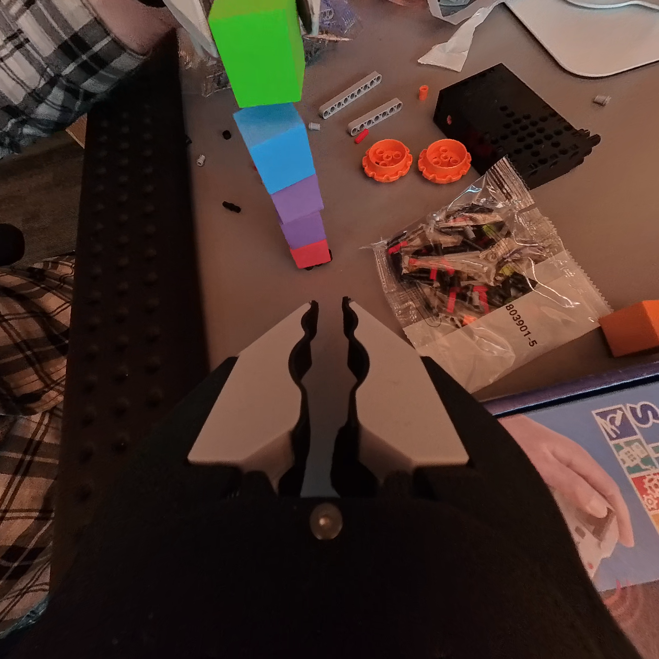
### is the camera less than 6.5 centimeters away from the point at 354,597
yes

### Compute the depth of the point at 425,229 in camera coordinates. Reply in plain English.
The image puts the point at 425,229 at a depth of 20.4 centimeters.

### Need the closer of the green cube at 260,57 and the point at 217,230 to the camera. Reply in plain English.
Of the two, the green cube at 260,57 and the point at 217,230, the one nearest the camera is the green cube at 260,57.

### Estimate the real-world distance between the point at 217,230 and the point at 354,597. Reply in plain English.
From the point at 217,230 to the point at 354,597 it is 25.4 centimeters.

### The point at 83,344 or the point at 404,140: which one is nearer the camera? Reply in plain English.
Between the point at 83,344 and the point at 404,140, the one closer to the camera is the point at 83,344.

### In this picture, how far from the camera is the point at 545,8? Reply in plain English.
Relative to the camera, the point at 545,8 sits at a depth of 27.0 centimeters.

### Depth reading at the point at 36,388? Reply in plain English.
The camera is separated from the point at 36,388 by 21.6 centimeters.

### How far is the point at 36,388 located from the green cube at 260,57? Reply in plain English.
In the real scene, the point at 36,388 and the green cube at 260,57 are separated by 27.6 centimeters, point to point.

